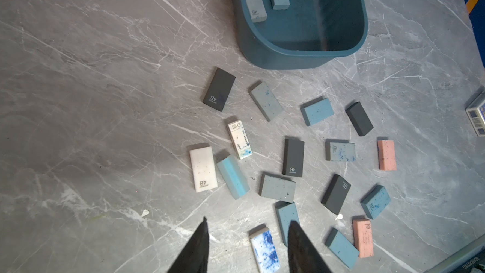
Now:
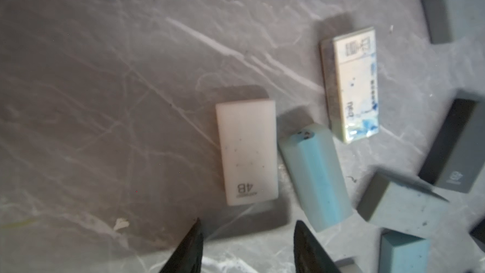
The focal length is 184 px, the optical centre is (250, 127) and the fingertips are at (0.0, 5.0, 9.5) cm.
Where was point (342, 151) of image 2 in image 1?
[244, 165]
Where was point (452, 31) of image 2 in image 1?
[268, 117]
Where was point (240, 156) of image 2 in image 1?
[200, 169]
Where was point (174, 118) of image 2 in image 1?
[172, 158]
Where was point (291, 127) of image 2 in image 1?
[221, 157]
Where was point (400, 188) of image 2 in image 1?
[270, 177]
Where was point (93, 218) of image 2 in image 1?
[132, 211]
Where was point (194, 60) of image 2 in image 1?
[180, 136]
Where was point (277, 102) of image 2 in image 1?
[213, 147]
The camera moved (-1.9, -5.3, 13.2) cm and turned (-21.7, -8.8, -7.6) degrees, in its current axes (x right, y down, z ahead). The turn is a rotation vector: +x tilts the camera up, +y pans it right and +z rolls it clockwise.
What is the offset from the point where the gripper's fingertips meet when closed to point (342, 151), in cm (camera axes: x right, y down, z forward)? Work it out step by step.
Same point in image 1: (244, 165)
Lens distortion: small
Corrected for the turn = (244, 165) rotated by (21.7, 8.8, 7.6) degrees = (272, 95)
Parallax in x = 272 − 342 = -70 px
Pixels from centre = 272 − 250 = 22 px
Depth = (focal length × move right − pixels from centre × move ahead) ÷ parallax = (184 × (-1.9) − 22 × 13.2) ÷ (-70) = (-349.6 − 290.4) ÷ (-70) = -640 ÷ (-70) = 9.1 cm
Right of the camera = (x − centre x) × depth ÷ focal length = (342 − 250) × 9.1 ÷ 184 = 4.5 cm
Down from the camera = (y − centre y) × depth ÷ focal length = (151 − 127) × 9.1 ÷ 184 = 1.2 cm
From the fingertips = (right, down, depth) − fingertips = (4.5, 1.2, 9.1) − (0.0, 5.0, 9.5) = (4.5, -3.8, -0.4) cm
If I closed now, would that point be between the fingertips? no
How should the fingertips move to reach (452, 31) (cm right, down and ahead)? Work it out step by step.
Same point in image 1: (268, 117)
Lens distortion: small
Corrected for the turn = (268, 117) rotated by (21.7, 8.8, 7.6) degrees = (307, 46)
Parallax in x = 307 − 452 = -145 px
Pixels from centre = 307 − 250 = 57 px
Depth = (focal length × move right − pixels from centre × move ahead) ÷ parallax = (184 × (-1.9) − 57 × 13.2) ÷ (-145) = (-349.6 − 752.4) ÷ (-145) = -1102 ÷ (-145) = 7.6 cm
Right of the camera ≈ 8.4 cm
Down from the camera ≈ -3.7 cm
From the fingertips = (right, down, depth) − fingertips = (8.4, -3.7, 7.6) − (0.0, 5.0, 9.5) = (8.4, -8.7, -1.9) cm
If I closed now, would that point be between the fingertips? no
